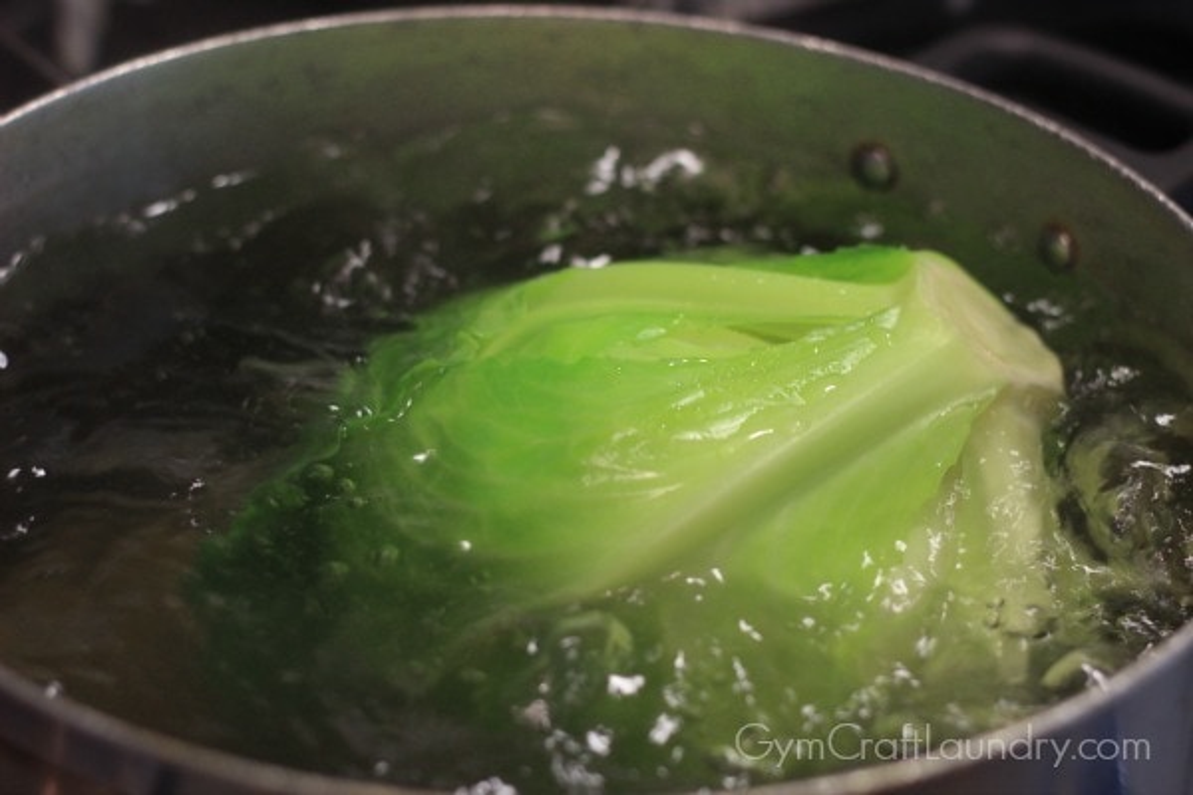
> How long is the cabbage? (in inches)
Around 6.5 inches.
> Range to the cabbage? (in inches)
Around 15.4 inches.
